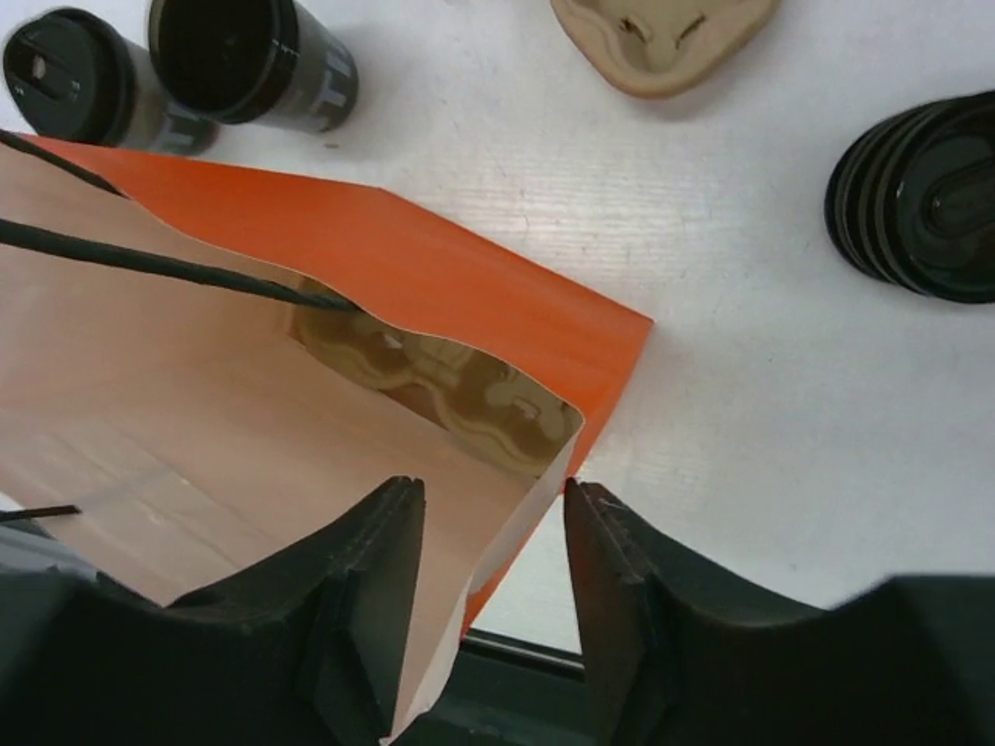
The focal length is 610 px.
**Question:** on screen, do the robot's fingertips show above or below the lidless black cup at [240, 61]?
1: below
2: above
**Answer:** 1

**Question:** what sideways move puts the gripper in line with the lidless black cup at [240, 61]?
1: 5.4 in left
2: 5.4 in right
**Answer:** 1

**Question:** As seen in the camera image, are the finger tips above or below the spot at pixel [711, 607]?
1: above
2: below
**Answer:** 1

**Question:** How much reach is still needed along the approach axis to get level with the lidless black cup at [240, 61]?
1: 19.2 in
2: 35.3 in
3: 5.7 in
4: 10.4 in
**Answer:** 4

